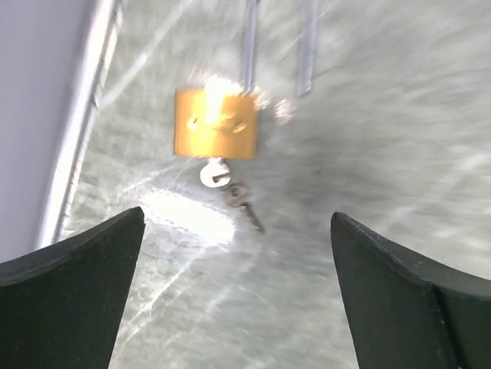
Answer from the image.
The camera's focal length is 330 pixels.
With a dark bar growing down from the image's top, would the small key seen at (237, 194) stay uncovered longer than the padlock seen at (216, 123)?
=> yes
With a dark bar growing down from the image's top, would the padlock seen at (216, 123) stay uncovered longer than the small key seen at (237, 194)?
=> no
